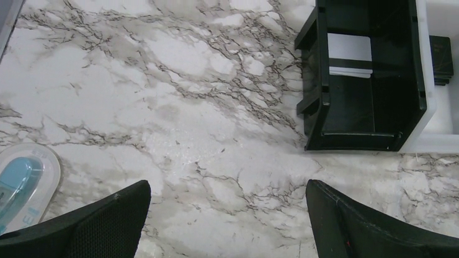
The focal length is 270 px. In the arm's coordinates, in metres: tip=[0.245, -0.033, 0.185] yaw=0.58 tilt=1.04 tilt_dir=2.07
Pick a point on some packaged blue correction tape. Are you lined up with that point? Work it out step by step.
Packaged blue correction tape: pixel (17, 185)
Spot straight below the gripper: (214, 191)
Error right in the picture ≈ -0.206 m
Error up in the picture ≈ 0.005 m
Picture right, in the arm's axes = (cos(yaw), sin(yaw)) = (cos(0.58), sin(0.58)) = (0.836, 0.548)
Picture up, in the arm's axes = (-sin(yaw), cos(yaw)) = (-0.548, 0.836)
Move = error right × picture right + error up × picture up = -0.206 × (0.836, 0.548) + 0.005 × (-0.548, 0.836) = (-0.175, -0.109) m
New position = tip + move = (0.245, -0.033) + (-0.175, -0.109) = (0.070, -0.142) m
Distance to move = √((-0.175)² + (-0.109)²) = 0.206 m
Lined up (within 0.02 m)? 0.206 ≥ 0.02, so no
